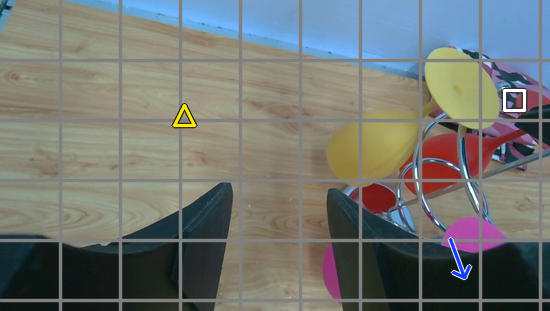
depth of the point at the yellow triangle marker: 42.3 cm
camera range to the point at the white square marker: 56.8 cm
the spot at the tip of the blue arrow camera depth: 4.3 cm
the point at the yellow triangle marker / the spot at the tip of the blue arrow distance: 42.6 cm
